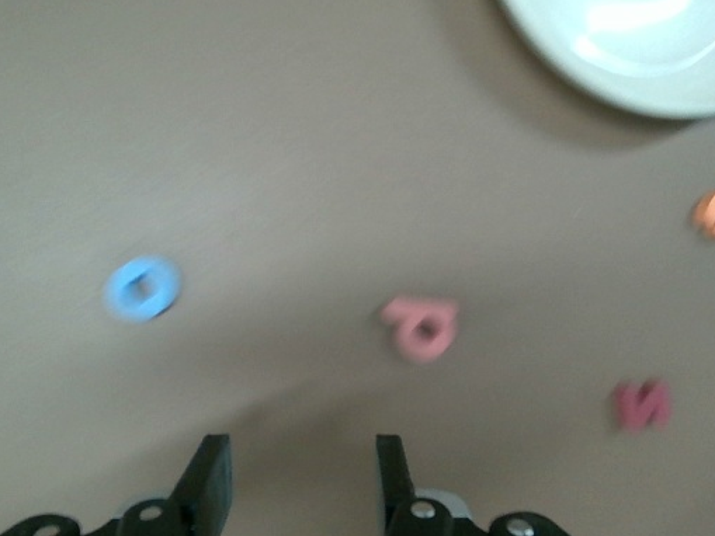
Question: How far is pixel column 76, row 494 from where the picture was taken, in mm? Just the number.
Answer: 225

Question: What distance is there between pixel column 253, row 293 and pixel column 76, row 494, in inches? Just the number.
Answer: 4.4

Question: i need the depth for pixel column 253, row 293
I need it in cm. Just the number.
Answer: 24.4

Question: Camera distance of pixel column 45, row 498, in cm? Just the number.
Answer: 22.2

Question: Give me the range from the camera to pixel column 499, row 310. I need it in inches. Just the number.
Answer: 10.7

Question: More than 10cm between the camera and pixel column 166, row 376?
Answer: Yes

